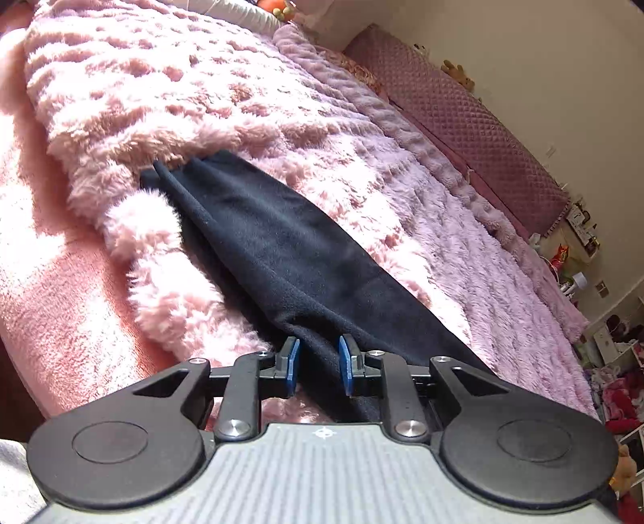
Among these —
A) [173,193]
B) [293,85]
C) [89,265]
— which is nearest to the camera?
[89,265]

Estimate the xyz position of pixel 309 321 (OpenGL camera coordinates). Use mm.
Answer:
(-8, -31, -170)

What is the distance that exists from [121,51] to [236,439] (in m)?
0.479

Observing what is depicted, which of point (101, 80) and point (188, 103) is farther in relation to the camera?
point (188, 103)

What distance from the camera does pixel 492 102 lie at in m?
1.820

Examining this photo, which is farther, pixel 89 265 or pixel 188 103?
pixel 188 103

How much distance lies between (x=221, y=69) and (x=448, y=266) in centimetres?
50.9

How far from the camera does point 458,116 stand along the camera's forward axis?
69.80 inches

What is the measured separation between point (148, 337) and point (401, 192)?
46.6 centimetres

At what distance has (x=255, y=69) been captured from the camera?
1.728 ft

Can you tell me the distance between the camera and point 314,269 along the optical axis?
22.9 cm

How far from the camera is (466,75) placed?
5.962 feet

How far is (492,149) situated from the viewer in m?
1.749

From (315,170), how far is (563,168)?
2446 mm

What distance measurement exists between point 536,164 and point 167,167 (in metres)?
2.317

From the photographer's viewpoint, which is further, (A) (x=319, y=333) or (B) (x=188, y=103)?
(B) (x=188, y=103)

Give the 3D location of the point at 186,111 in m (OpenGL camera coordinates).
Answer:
(-0.153, 0.176, -0.278)

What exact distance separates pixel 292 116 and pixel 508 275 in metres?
0.604

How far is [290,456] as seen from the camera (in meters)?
0.055

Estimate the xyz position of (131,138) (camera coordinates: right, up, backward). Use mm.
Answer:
(-166, 112, -203)

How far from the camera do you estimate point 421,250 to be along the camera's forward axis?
0.397 metres

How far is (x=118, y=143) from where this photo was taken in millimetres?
193

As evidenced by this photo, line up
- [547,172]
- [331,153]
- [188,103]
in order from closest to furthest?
[188,103], [331,153], [547,172]
